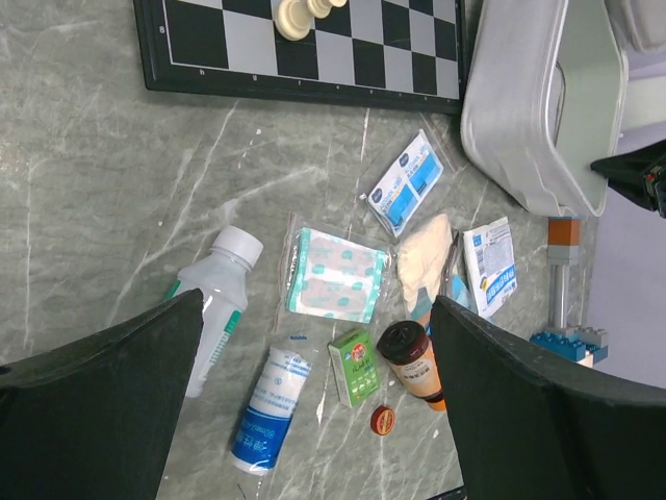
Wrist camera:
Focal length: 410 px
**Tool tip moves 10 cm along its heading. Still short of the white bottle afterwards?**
Nope.

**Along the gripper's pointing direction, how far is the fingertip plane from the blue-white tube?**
About 0.7 cm.

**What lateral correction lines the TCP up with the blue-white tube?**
Left 3.8 cm.

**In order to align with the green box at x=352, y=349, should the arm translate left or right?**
Right.

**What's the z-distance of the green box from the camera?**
About 34.0 cm.

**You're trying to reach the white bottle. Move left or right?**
Left.

